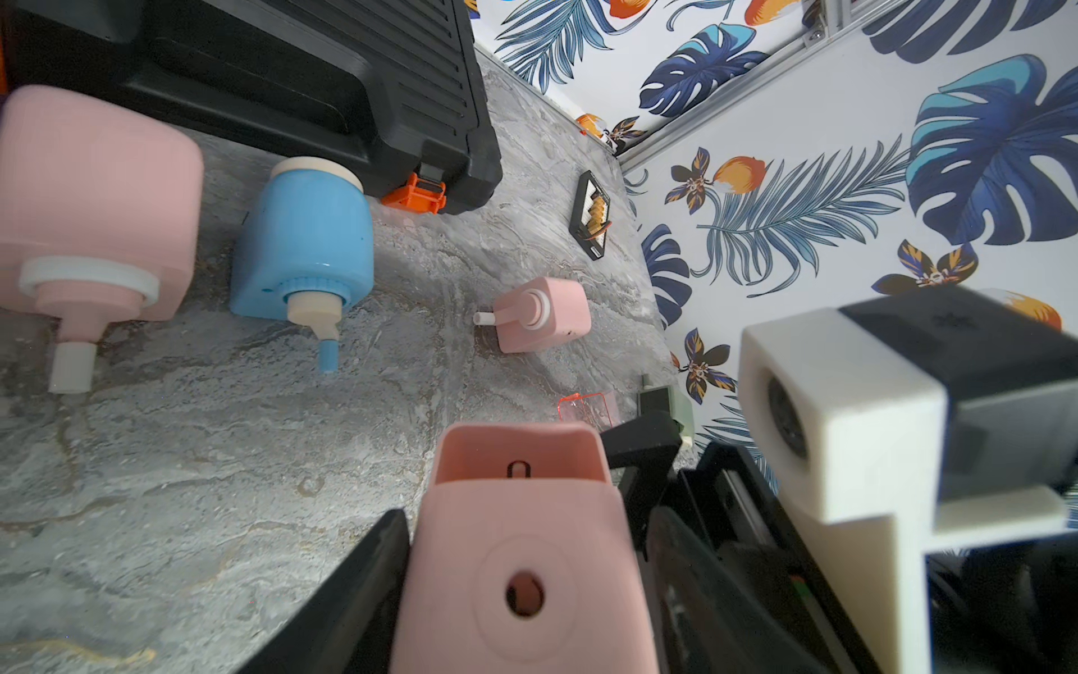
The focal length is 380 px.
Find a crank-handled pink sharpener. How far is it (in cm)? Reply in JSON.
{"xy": [540, 317], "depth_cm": 33.4}
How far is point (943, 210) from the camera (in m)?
0.554
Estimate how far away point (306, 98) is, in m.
0.247
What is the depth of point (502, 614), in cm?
6.7
